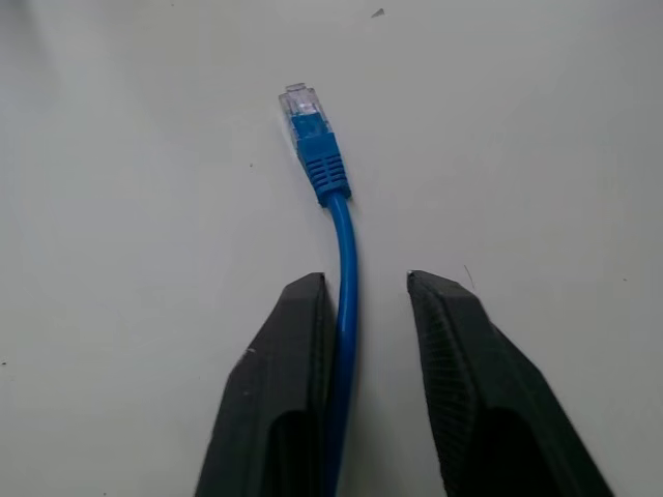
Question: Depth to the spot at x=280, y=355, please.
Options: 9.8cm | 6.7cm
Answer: 6.7cm

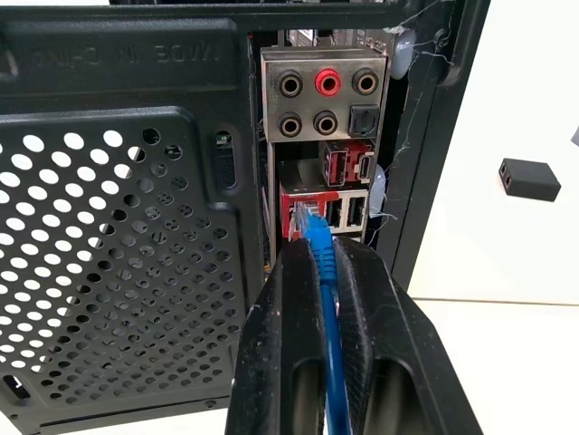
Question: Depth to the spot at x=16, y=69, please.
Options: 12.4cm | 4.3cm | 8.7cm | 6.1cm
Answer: 8.7cm

